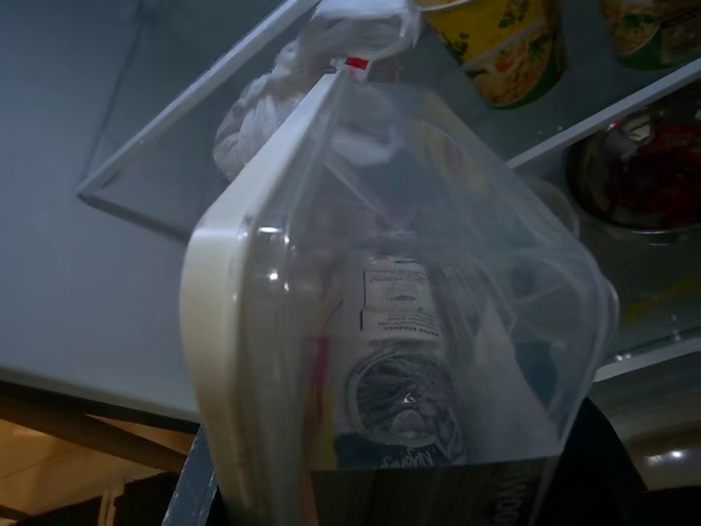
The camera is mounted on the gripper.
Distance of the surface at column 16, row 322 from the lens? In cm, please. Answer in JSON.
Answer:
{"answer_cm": 24.5}
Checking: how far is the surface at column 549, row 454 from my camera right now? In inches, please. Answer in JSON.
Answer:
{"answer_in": 2.5}
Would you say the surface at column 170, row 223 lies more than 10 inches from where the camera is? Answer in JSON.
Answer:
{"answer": true}
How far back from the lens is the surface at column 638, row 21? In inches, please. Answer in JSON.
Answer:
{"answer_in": 10.0}
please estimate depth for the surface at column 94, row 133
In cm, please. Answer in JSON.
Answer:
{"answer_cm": 32.0}
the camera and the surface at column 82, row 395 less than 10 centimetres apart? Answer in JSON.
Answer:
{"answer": false}
